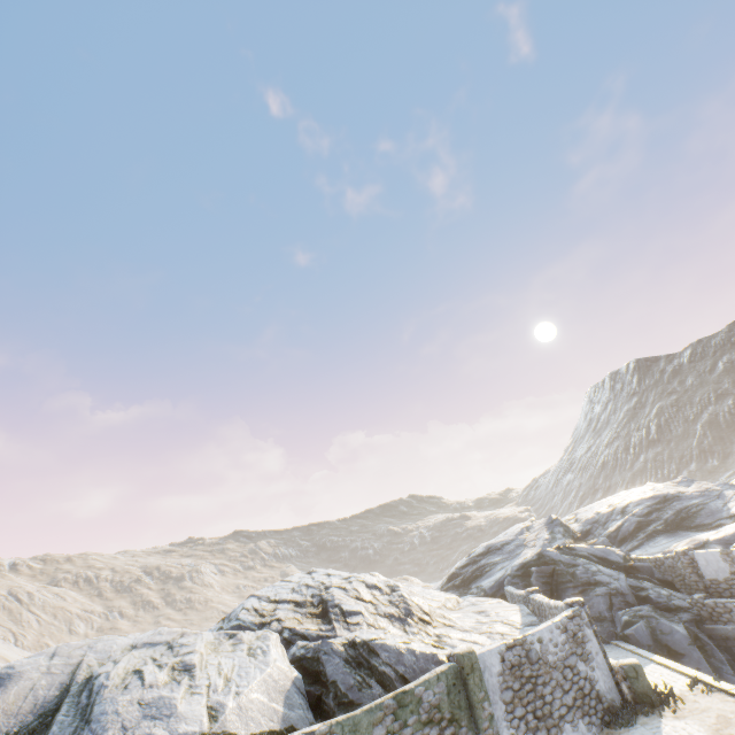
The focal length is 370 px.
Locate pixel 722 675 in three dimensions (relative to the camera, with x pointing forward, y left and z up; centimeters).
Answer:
(1642, -1588, -1378)

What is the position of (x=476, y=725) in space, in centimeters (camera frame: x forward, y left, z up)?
(984, -291, -958)

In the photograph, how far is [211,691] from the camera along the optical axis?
9828 millimetres

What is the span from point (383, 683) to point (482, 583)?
61.9 ft

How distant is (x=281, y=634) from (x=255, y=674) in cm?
512

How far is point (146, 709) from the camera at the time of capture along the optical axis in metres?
9.11

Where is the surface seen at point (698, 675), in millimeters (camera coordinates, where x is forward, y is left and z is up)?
(13062, -11777, -10960)

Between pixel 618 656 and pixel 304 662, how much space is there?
578 inches

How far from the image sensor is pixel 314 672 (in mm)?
12438

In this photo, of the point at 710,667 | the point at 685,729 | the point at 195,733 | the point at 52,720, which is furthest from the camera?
the point at 710,667

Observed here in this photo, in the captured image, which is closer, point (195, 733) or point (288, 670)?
point (195, 733)

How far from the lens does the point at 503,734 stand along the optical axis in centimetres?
1009

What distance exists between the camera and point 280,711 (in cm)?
1045

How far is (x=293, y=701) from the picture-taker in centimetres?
1105

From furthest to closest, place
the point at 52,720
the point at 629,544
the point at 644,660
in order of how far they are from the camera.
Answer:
the point at 629,544 > the point at 644,660 > the point at 52,720

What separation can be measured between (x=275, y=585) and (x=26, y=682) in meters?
12.3

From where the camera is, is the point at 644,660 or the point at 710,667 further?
the point at 710,667

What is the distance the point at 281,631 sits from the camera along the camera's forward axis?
609 inches

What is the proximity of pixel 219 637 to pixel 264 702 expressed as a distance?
12.3 feet

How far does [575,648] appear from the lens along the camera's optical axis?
12586 mm

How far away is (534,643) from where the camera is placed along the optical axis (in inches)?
471

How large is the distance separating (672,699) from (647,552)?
15777mm

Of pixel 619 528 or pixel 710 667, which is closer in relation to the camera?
pixel 710 667
